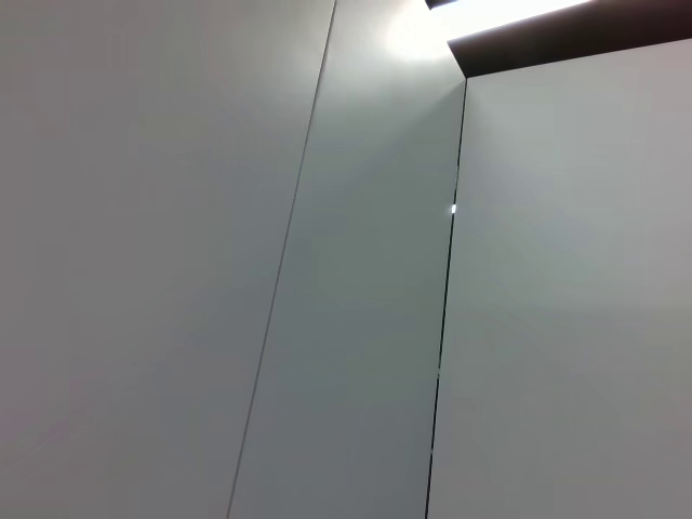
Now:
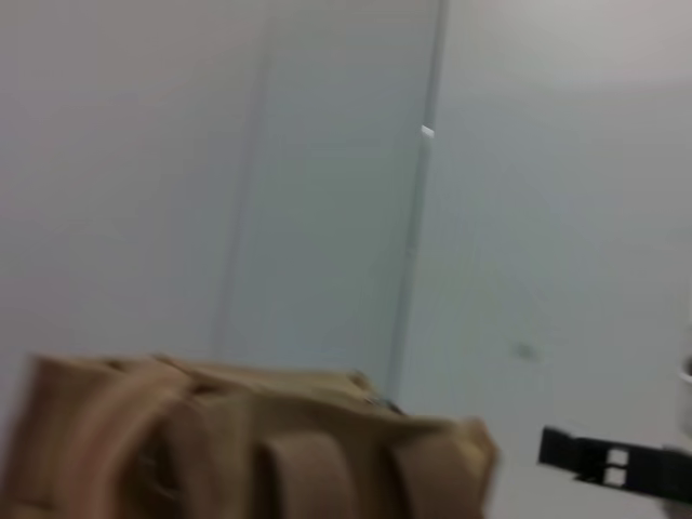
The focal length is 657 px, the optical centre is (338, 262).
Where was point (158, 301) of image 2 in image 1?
out of view
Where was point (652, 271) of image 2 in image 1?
out of view
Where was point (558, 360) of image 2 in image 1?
out of view
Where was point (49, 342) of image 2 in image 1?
out of view
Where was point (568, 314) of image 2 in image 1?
out of view
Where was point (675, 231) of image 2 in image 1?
out of view
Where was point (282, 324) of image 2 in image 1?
out of view
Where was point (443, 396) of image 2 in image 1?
out of view
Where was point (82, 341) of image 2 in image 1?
out of view
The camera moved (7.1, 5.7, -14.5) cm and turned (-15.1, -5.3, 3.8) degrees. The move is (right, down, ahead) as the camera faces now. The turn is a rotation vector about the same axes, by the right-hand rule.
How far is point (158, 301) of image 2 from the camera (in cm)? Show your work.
Same point in image 1: out of view, so can't triangulate
Depth by eye ≈ 60.1 cm
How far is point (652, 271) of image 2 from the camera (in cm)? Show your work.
Same point in image 1: out of view, so can't triangulate
Depth by eye ≈ 80.9 cm
